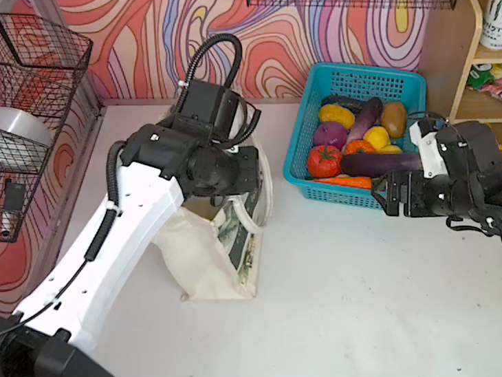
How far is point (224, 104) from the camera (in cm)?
62.3
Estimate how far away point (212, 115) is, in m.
0.602
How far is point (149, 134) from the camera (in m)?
0.547
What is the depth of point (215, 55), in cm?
118.6
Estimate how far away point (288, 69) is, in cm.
122.2
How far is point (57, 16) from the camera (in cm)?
106.5
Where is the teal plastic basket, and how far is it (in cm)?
(407, 87), 117.2 cm
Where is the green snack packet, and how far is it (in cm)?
(480, 75), 97.2 cm
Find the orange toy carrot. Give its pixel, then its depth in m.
(344, 180), 1.002 m
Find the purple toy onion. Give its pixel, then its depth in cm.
(329, 133), 108.9 cm
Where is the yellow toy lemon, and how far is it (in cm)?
(379, 137), 110.2 cm
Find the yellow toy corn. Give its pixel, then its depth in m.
(330, 113), 1.157 m
